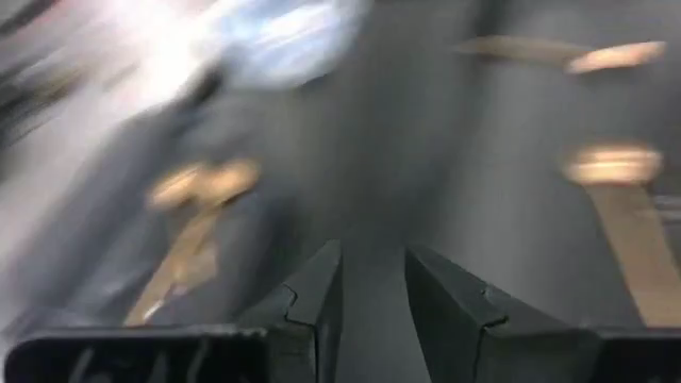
what is distance of pixel (129, 164) to the camera
Round it.
Answer:
31 cm
I'd like to know the distance between pixel (372, 239) and pixel (628, 355). Round it.
Answer:
25 cm
What's the distance from my viewpoint to pixel (591, 172)? Round it.
Answer:
29 cm
